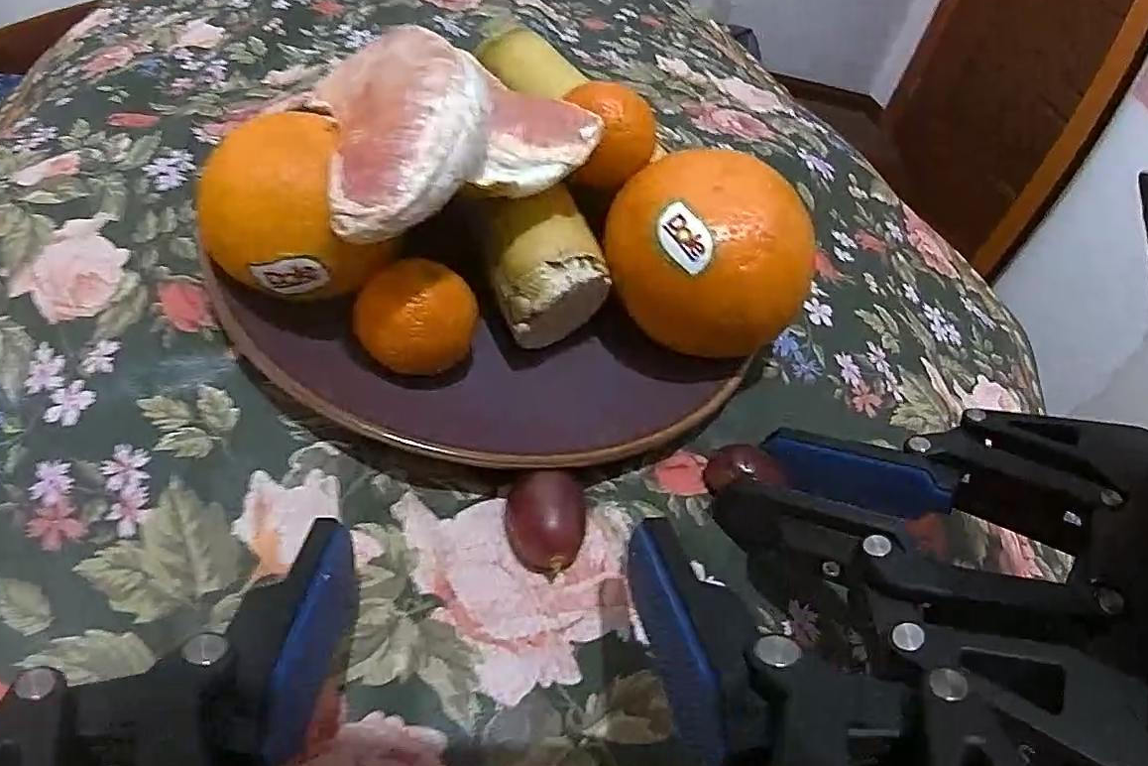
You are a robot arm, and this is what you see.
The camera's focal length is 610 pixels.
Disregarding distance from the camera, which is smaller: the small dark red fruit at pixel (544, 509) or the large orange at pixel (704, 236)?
small dark red fruit
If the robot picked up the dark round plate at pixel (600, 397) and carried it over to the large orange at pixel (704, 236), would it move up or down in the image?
up
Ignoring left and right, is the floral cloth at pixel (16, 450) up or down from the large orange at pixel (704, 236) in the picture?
down
